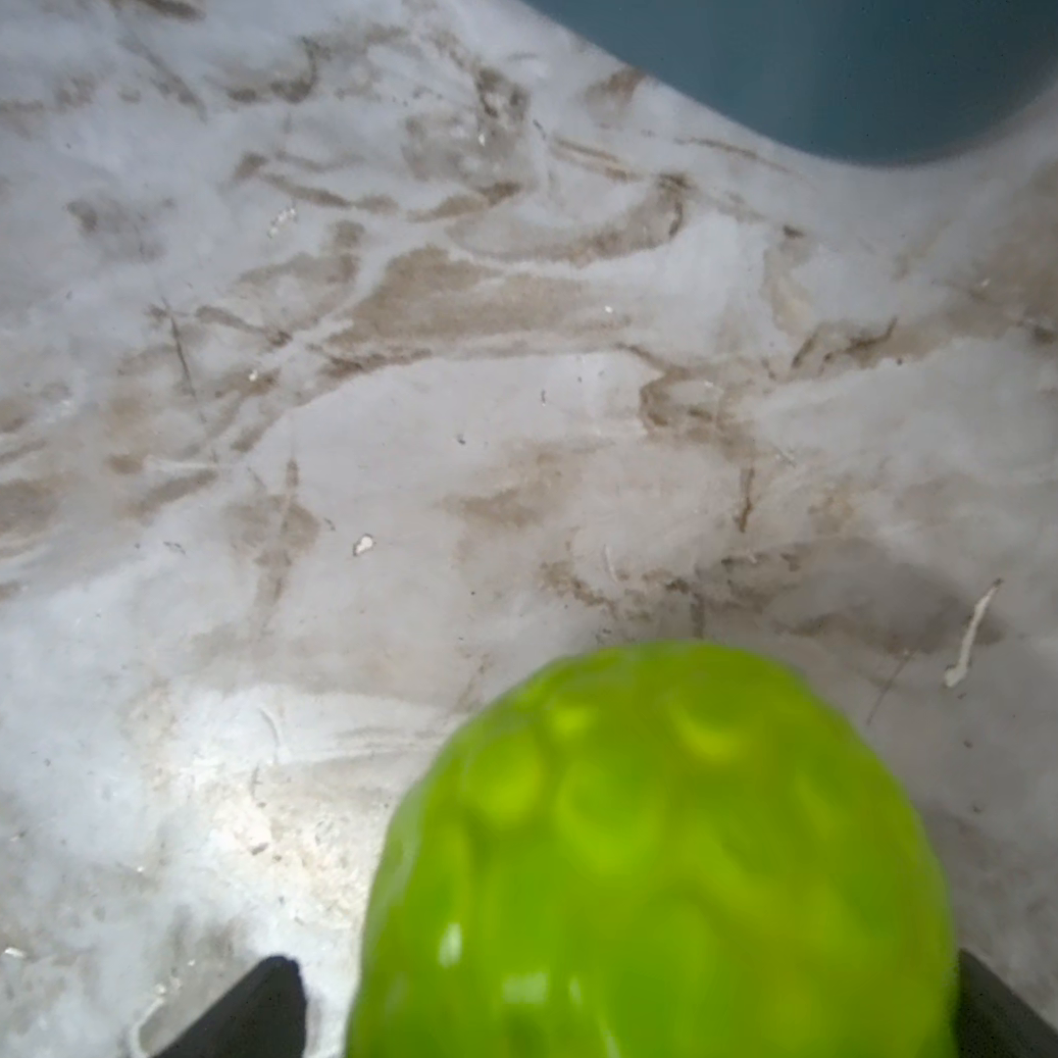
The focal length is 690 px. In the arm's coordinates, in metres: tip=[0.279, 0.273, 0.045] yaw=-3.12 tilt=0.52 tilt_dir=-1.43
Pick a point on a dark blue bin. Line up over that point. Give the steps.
Dark blue bin: at (852, 74)
Going straight down, the gripper lands at: (622, 991)
Gap right in the picture ≈ 0.032 m
Gap up in the picture ≈ 0.120 m
Picture right, in the arm's axes = (cos(yaw), sin(yaw)) = (cos(-3.12), sin(-3.12)) = (-1.000, -0.022)
Picture up, in the arm's axes = (-sin(yaw), cos(yaw)) = (0.022, -1.000)
Move = gap right × picture right + gap up × picture up = 0.032 × (-1.000, -0.022) + 0.120 × (0.022, -1.000) = (-0.029, -0.121) m
Target = tip + move = (0.279, 0.273) + (-0.029, -0.121) = (0.250, 0.152) m
Length of the move = √((-0.029)² + (-0.121)²) = 0.124 m
Lined up before the move (within 0.02 m)? 0.124 ≥ 0.02, so no
